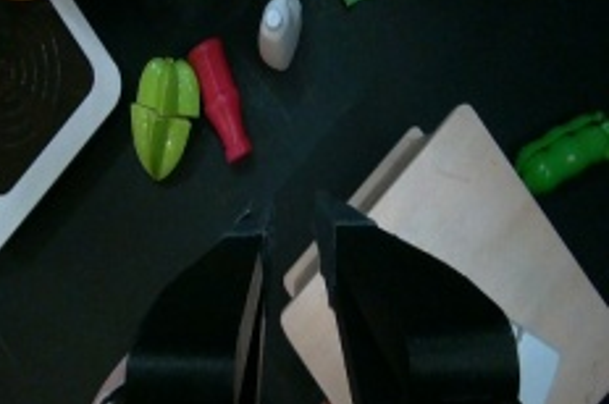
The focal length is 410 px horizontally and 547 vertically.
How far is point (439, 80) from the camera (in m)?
0.35
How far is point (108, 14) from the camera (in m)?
0.36
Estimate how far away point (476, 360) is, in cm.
7.1
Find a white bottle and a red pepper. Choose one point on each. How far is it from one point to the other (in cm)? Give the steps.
White bottle: at (279, 24), depth ≈ 29.3 cm
Red pepper: at (221, 98), depth ≈ 33.4 cm
Offset in the image plane ≈ 5.7 cm
Depth offset = 33.4 - 29.3 = 4.1 cm
Straight-line distance = √(offset in the image plane² + depth offset²) = √(5.7² + 4.1²) = 7.0 cm
